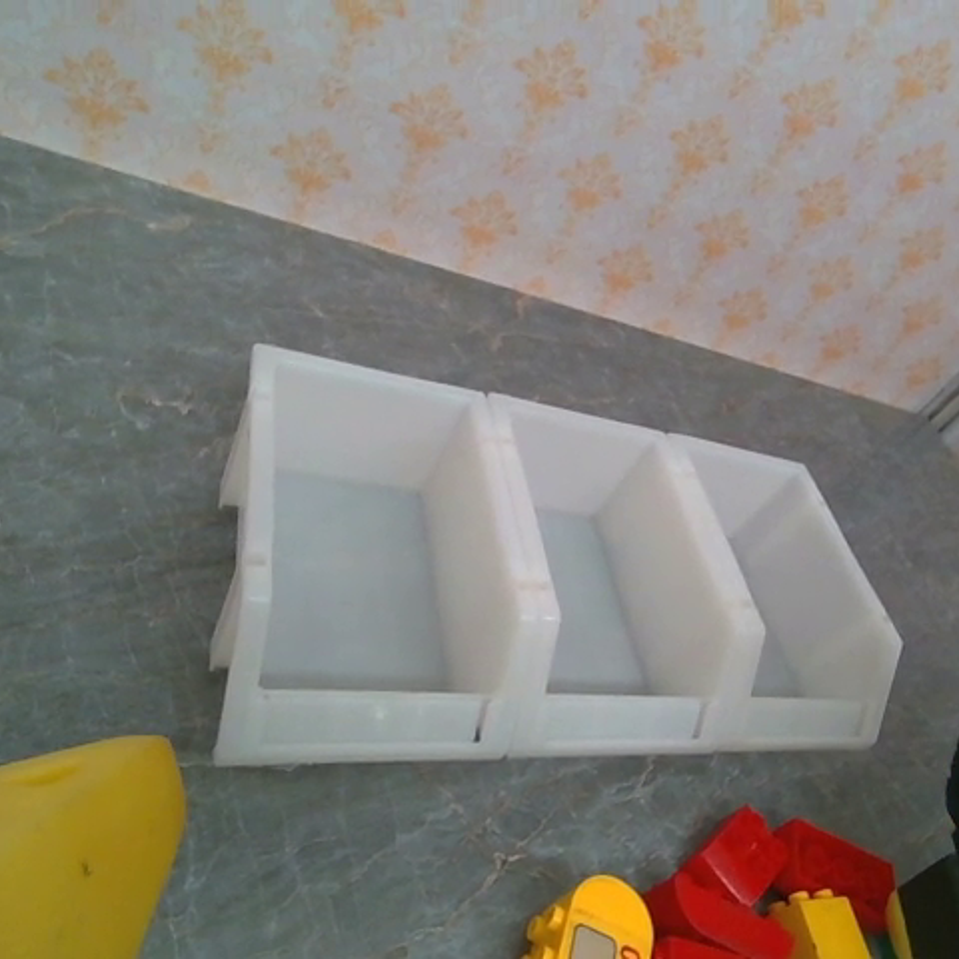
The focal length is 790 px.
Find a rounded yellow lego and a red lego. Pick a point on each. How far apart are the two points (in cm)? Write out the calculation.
Rounded yellow lego: at (602, 920), depth ≈ 31.2 cm
Red lego: at (744, 858), depth ≈ 37.7 cm
Difference in the image plane ≈ 7.3 cm
Depth difference = 37.7 - 31.2 = 6.5 cm
Straight-line distance = √(difference in the image plane² + depth difference²) = √(7.3² + 6.5²) = 9.8 cm
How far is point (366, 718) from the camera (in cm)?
31.3
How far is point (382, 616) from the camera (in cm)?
39.2
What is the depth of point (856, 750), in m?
0.492
